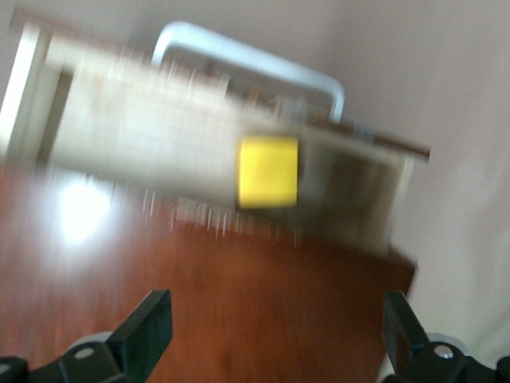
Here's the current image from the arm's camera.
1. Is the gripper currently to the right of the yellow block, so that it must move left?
Yes.
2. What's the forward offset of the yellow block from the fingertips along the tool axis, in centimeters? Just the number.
15.2
